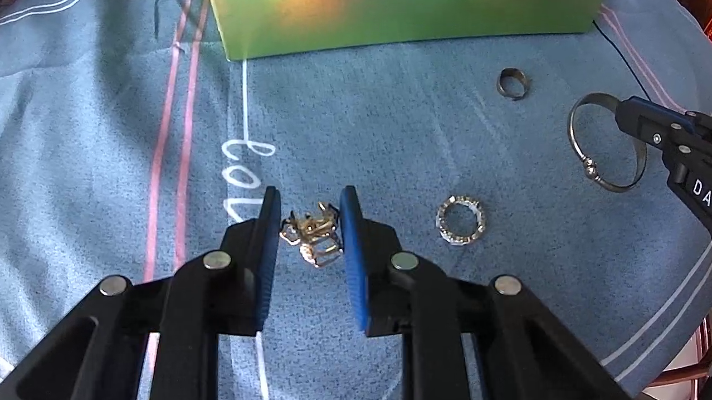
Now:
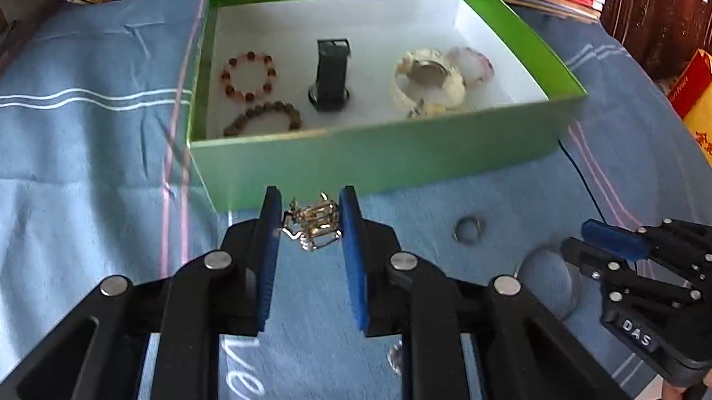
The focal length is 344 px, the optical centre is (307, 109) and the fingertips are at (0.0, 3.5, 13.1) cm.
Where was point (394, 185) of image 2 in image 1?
[428, 36]
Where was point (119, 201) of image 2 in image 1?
[124, 65]
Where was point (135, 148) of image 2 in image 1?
[147, 20]
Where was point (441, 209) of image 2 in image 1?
[481, 63]
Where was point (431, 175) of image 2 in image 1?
[466, 31]
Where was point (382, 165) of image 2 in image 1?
[413, 15]
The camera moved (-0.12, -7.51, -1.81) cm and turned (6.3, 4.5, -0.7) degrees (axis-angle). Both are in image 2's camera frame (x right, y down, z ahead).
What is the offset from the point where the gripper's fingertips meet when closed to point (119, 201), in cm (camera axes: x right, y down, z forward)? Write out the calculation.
Same point in image 1: (124, 65)
Lens distortion: too large to triangulate
Depth: about 21.5 cm
Right of the camera: about -13.6 cm
Down from the camera: about 6.7 cm
Offset = (right, down, depth) - fingertips = (-13.6, 6.7, 21.5) - (0.0, 3.5, 13.1) = (-13.6, 3.2, 8.4) cm
Would closing now pinch that exact spot? no
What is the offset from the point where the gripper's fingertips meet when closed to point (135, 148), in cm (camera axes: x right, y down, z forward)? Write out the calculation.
Same point in image 1: (147, 20)
Lens distortion: too large to triangulate
Depth: about 25.0 cm
Right of the camera: about -13.8 cm
Down from the camera: about 3.2 cm
Offset = (right, down, depth) - fingertips = (-13.8, 3.2, 25.0) - (0.0, 3.5, 13.1) = (-13.8, -0.3, 11.9) cm
Would closing now pinch that exact spot? no
